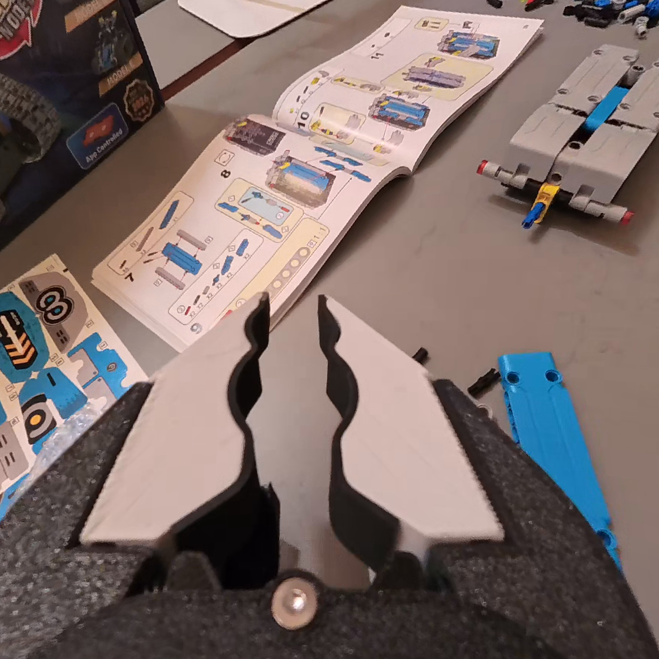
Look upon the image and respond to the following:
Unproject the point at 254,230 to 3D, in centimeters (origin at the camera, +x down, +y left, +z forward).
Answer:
(-6.1, 4.7, 24.9)

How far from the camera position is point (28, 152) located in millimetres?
269

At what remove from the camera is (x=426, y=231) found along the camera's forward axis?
0.814ft

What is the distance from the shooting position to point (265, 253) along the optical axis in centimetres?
24.1

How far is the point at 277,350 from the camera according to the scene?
21.7 cm

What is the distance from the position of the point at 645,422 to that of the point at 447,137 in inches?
8.20

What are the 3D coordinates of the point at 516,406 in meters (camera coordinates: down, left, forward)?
(0.033, -0.079, 0.182)

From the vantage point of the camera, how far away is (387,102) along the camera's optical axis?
0.29 meters

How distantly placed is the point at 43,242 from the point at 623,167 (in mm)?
351

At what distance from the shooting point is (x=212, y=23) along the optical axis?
0.42 metres

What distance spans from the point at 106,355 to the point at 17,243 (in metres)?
0.14

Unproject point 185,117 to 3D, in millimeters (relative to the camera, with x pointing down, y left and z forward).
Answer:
(-179, 124, 342)

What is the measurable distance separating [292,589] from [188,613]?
0.01 m

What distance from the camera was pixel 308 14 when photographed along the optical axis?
0.41 meters

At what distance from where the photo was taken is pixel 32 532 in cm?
5.9

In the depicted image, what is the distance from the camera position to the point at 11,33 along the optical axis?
0.23 m
